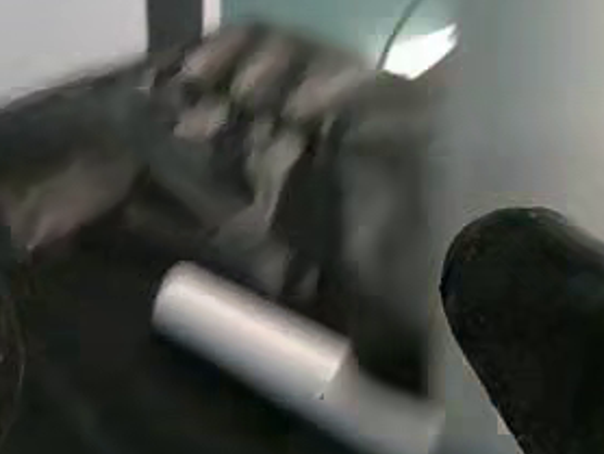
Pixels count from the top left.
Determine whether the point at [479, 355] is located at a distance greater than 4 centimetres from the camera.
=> Yes.
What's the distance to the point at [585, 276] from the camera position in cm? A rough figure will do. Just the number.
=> 8
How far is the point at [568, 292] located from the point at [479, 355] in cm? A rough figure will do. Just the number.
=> 2
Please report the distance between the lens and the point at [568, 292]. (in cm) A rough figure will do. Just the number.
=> 9
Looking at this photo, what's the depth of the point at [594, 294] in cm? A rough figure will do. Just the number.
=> 8
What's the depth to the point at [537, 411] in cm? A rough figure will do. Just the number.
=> 9
